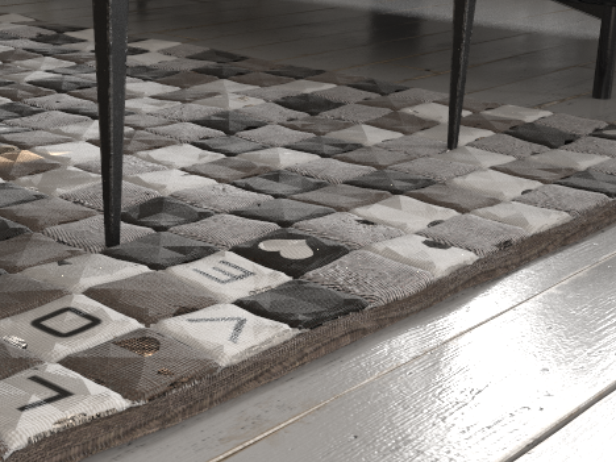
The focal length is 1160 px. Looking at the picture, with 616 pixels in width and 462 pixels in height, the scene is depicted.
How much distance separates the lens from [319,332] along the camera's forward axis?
1.08 metres

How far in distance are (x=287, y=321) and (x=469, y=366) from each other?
0.17 metres

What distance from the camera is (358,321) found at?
1.11 m

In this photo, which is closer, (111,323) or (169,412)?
(169,412)

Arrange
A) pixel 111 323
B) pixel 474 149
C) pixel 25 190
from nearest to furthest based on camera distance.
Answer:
pixel 111 323 → pixel 25 190 → pixel 474 149

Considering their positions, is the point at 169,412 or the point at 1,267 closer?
the point at 169,412

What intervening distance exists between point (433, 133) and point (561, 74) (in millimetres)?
742

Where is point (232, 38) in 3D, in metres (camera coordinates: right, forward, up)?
(-0.19, 2.83, 0.47)

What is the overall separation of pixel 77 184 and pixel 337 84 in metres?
0.84

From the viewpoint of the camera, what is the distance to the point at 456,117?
1.78 meters

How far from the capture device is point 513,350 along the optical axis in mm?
1104

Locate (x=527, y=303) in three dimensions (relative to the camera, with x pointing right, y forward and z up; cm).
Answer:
(23, 123, -7)

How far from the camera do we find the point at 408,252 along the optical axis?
1.28 metres

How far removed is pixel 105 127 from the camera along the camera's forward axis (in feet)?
4.03

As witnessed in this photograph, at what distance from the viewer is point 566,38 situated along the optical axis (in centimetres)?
301

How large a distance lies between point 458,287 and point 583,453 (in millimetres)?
328

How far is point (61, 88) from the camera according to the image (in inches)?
82.0

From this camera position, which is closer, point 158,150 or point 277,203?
point 277,203

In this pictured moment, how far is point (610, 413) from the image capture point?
3.26 ft

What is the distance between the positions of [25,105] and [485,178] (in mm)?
816

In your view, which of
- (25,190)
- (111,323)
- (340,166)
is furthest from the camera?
(340,166)

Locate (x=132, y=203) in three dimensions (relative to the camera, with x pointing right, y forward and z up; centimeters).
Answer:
(-22, 144, 3)

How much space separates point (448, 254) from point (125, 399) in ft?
1.60
